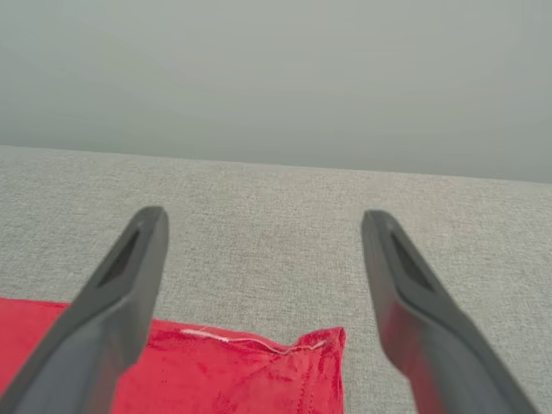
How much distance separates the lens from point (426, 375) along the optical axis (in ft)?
0.255

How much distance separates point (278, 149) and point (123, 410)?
444 millimetres

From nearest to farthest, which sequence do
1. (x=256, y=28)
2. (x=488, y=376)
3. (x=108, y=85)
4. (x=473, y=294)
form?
(x=488, y=376)
(x=473, y=294)
(x=256, y=28)
(x=108, y=85)

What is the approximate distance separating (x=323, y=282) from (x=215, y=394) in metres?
0.100

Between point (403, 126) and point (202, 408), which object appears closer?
point (202, 408)

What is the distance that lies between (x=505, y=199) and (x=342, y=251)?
0.518 feet

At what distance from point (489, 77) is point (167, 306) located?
43.4cm

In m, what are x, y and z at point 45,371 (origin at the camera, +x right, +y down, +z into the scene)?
(-0.032, 0.023, 0.067)

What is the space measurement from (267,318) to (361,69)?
0.360m

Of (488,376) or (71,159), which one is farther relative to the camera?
(71,159)

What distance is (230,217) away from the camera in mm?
360

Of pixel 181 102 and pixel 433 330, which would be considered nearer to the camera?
pixel 433 330

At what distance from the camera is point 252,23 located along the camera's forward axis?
1.754ft

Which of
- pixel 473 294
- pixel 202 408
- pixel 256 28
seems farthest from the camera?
pixel 256 28

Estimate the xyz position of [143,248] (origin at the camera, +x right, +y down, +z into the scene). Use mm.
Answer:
(-25, 8, 92)

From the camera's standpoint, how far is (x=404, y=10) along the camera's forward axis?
0.504 metres

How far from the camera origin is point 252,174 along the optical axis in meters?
0.419

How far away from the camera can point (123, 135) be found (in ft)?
2.161

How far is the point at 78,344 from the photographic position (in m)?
0.072

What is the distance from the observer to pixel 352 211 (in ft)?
1.234

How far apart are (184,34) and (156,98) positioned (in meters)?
0.097

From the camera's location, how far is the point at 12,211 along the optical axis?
0.351m

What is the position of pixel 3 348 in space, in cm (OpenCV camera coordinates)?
(-14.3, 7.5, 25.5)
